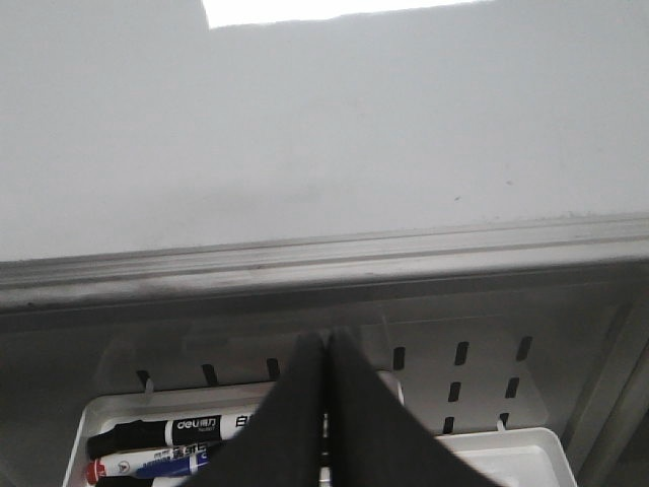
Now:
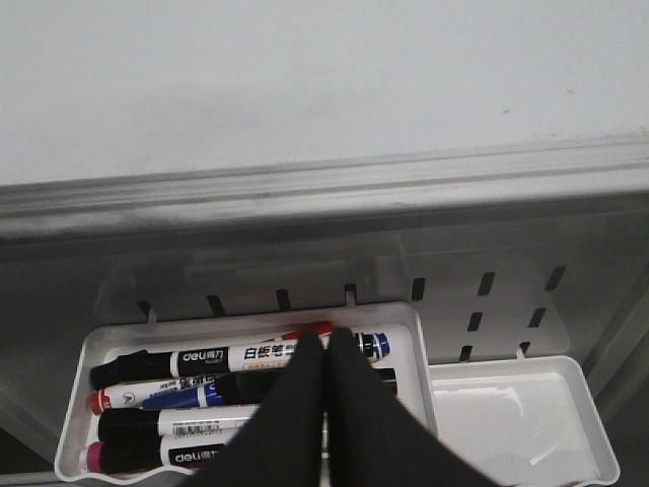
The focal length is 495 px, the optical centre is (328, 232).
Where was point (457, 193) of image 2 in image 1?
[420, 265]
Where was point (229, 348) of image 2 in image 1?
[221, 416]
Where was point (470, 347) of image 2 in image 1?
[452, 418]
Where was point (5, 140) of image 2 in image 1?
[41, 221]
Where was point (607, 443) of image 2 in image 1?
out of view
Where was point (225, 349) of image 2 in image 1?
[217, 417]
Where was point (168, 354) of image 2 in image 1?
[164, 422]
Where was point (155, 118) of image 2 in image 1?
[169, 203]
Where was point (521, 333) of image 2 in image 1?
[500, 404]
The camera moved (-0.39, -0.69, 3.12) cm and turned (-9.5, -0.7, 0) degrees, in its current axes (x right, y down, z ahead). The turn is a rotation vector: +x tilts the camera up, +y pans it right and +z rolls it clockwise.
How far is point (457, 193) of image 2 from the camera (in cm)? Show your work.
Same point in image 1: (420, 265)
Lens distortion: small
With the camera's turn undone = (420, 265) rotated by (9.5, 0.7, 0) degrees = (427, 183)
Disparity in x = 427 - 457 = -30 px
Pixels from centre = 427 - 328 = 99 px
Depth = (focal length * move right - pixels from centre * move ahead) / disparity = (495 * (-0.39) - 99 * 3.12) / (-30) = (-193.05 - 308.88) / (-30) = -501.93 / (-30) = 16.7 cm
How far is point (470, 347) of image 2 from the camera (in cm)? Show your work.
Same point in image 1: (452, 418)
Lens distortion: small
With the camera's turn undone = (452, 418) rotated by (9.5, 0.7, 0) degrees = (453, 329)
Disparity in y = 329 - 347 = -18 px
Pixels from centre = 329 - 232 = 97 px
Depth = (focal length * move down - pixels from centre * move ahead) / disparity = (495 * (-0.69) - 97 * 3.12) / (-18) = (-341.55 - 302.64) / (-18) = -644.19 / (-18) = 35.8 cm
